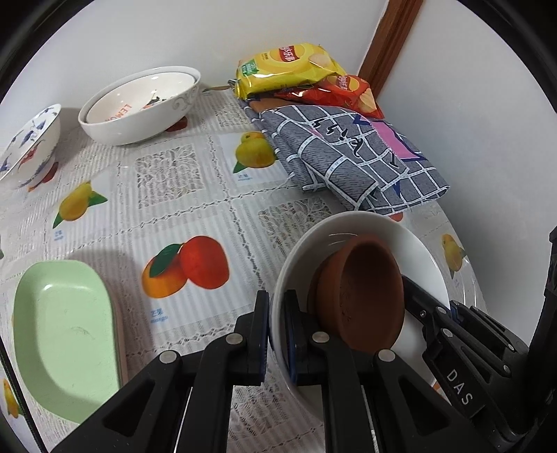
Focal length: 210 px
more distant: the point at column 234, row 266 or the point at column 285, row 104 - the point at column 285, row 104
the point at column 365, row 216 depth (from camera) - 117 mm
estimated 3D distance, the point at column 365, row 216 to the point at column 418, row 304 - 68 mm
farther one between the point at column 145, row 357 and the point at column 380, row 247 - the point at column 145, row 357
